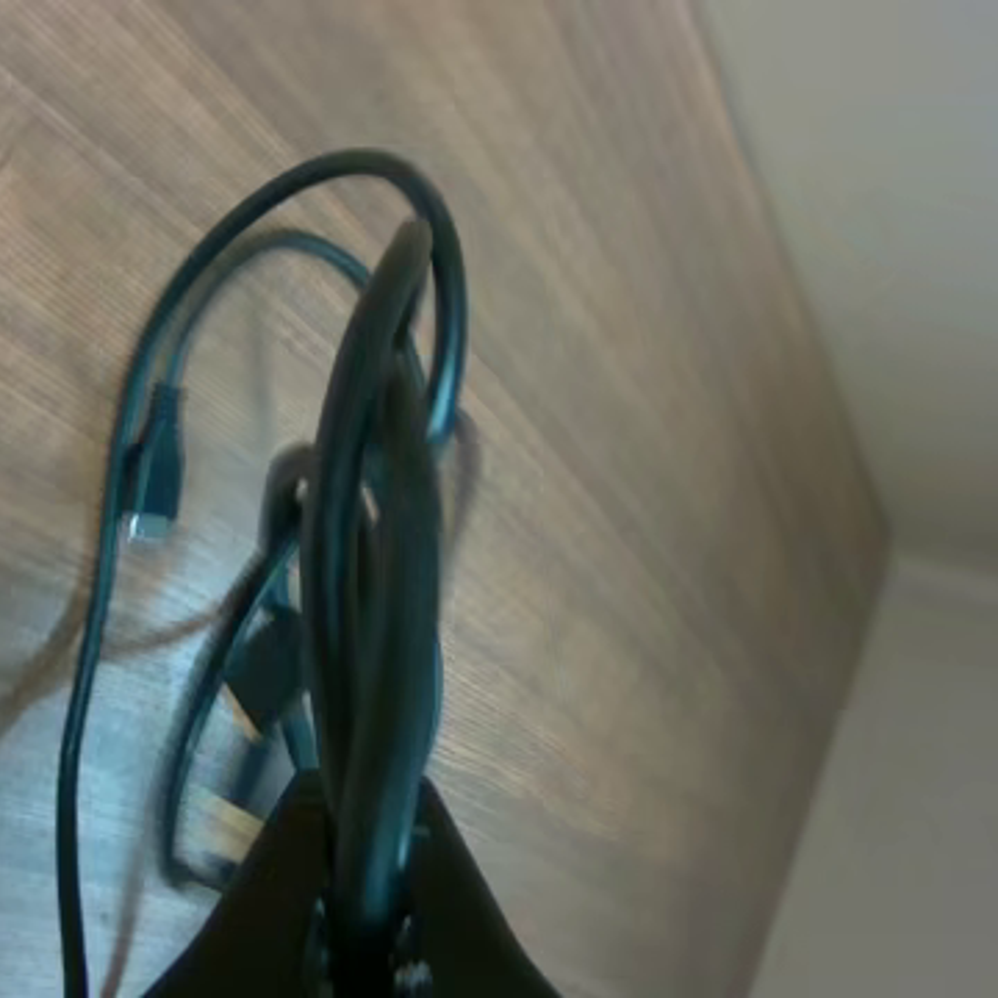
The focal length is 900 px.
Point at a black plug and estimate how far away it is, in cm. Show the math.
Location: (153, 456)
Endpoints: (145, 540), (162, 383)
Size in the image = √((162 − 145)² + (540 − 383)²) = 158 px
True size ≈ 4.7 cm
Distance from the camera = focal length × true size / size in the image = 900 × 4.7 / 158 = 26.8 cm
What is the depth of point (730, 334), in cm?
54.4
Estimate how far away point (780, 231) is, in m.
0.572
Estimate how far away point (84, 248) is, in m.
0.243
